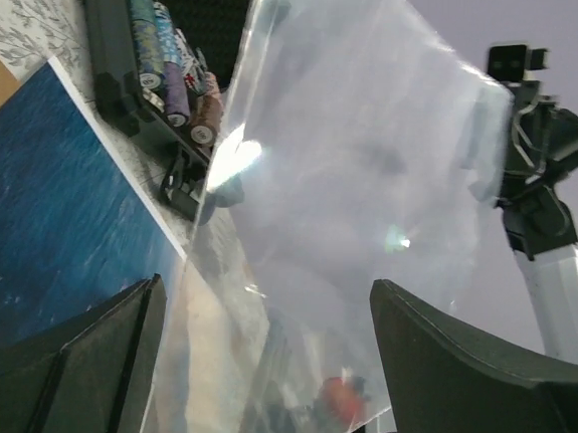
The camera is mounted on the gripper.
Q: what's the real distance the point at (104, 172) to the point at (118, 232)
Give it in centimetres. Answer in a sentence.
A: I get 5.9 cm.
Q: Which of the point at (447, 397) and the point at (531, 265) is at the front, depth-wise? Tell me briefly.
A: The point at (447, 397), by the look of it.
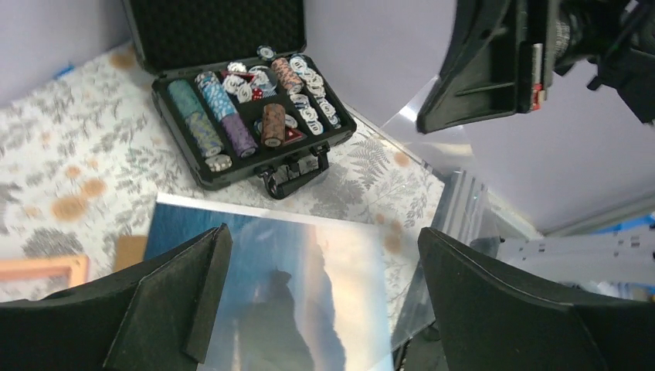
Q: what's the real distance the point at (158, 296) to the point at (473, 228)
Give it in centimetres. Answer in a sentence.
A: I get 78.0 cm.
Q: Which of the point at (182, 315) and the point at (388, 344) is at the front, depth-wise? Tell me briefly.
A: The point at (182, 315), by the look of it.
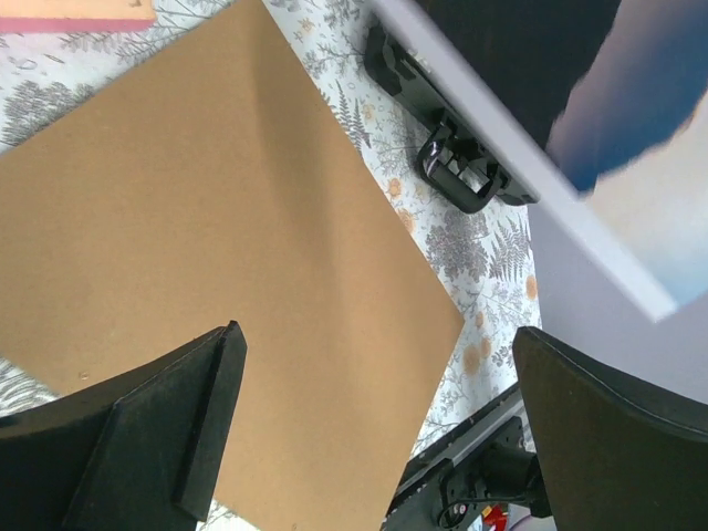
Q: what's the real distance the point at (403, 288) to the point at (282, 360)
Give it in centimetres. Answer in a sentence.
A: I get 16.6 cm.
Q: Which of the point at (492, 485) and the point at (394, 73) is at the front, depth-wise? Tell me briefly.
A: The point at (394, 73), by the look of it.
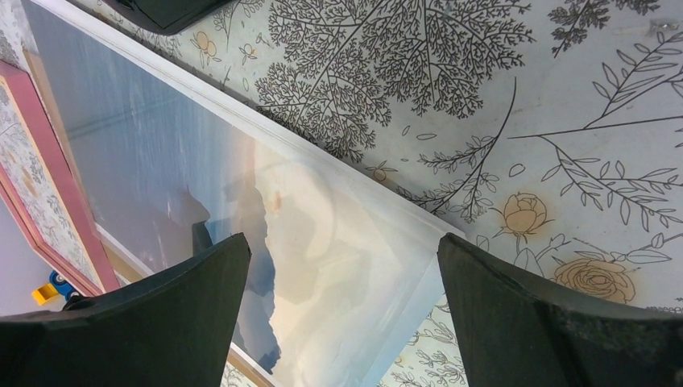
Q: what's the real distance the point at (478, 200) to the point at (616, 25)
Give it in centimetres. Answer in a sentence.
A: I get 7.5 cm.
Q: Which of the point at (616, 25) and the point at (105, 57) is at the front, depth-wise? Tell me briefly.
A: The point at (616, 25), by the look of it.
